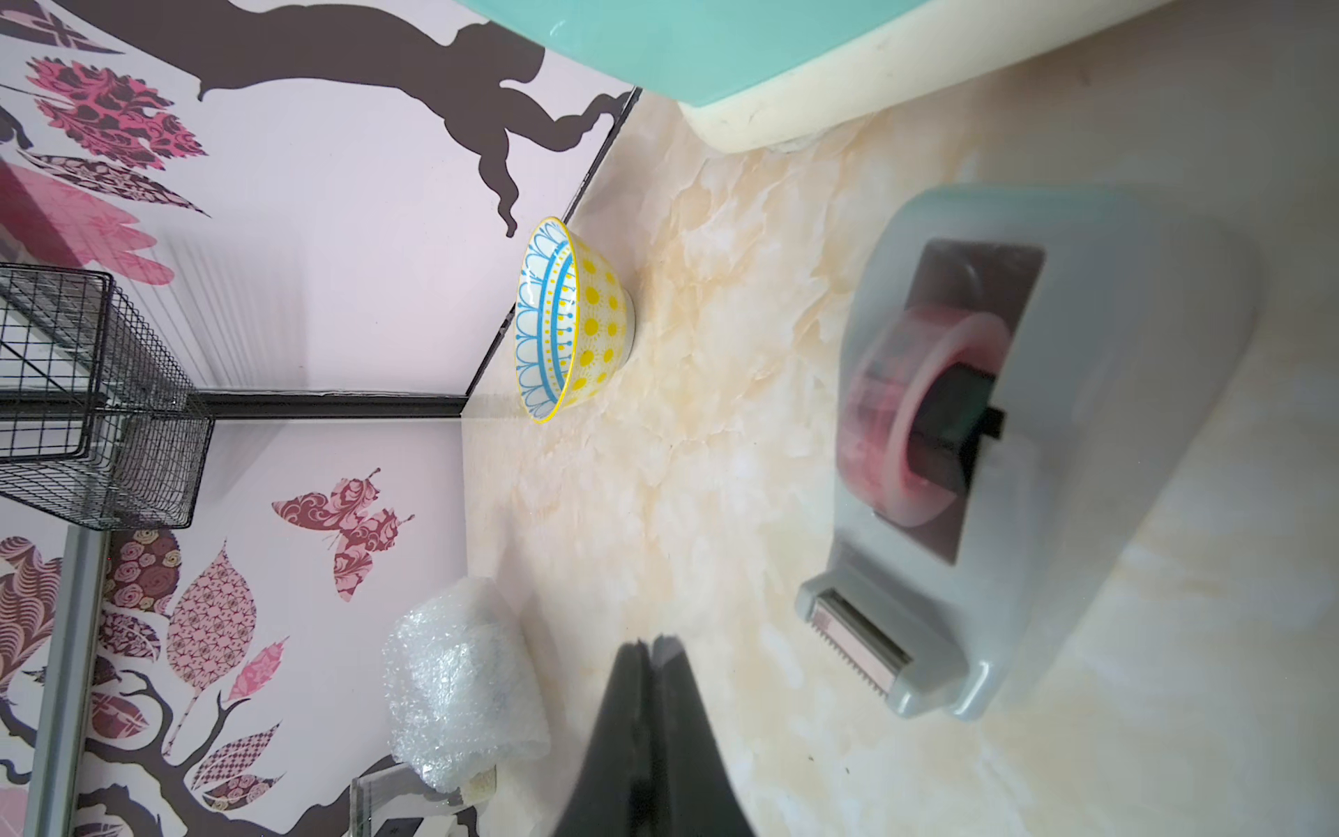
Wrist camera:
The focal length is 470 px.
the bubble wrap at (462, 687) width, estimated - 14.5 cm
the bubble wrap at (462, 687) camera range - 42.2 cm
